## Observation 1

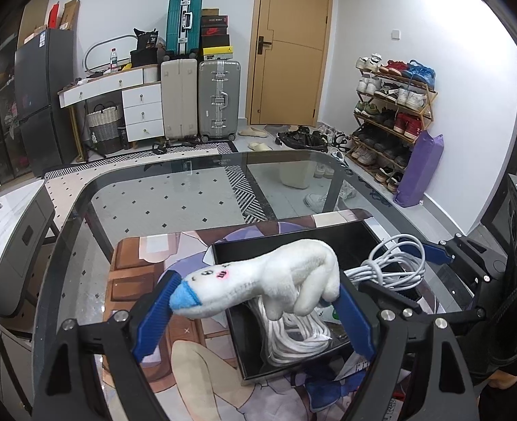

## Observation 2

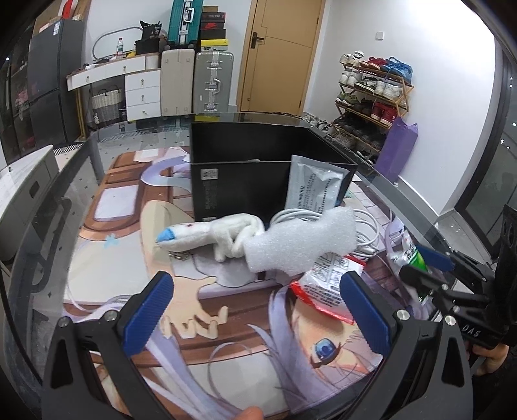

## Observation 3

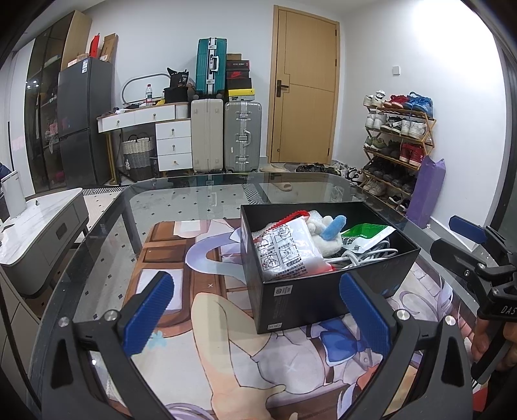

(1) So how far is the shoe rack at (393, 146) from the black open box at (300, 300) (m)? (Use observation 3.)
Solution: 1.8
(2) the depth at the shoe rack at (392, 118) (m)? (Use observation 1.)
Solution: 1.3
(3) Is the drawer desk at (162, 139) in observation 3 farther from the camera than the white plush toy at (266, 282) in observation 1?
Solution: Yes
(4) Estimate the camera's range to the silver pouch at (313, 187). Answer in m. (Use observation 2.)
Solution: 0.2
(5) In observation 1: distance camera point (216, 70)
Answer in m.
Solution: 1.4
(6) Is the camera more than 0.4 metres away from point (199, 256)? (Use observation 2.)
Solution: No
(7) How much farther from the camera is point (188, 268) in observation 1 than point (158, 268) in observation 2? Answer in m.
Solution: 0.1
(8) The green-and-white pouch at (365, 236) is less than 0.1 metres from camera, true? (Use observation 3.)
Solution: No
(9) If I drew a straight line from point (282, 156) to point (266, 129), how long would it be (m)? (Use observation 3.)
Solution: 0.4
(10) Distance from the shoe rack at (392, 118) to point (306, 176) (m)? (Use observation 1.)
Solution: 1.2
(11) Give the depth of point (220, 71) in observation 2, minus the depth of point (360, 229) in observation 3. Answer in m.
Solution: 1.2
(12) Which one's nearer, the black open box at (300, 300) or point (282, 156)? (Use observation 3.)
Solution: black open box at (300, 300)
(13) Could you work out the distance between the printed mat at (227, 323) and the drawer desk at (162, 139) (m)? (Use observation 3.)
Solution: 1.9
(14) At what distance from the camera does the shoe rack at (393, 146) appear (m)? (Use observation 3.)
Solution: 1.3
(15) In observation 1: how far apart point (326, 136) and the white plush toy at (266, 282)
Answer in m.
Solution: 2.0
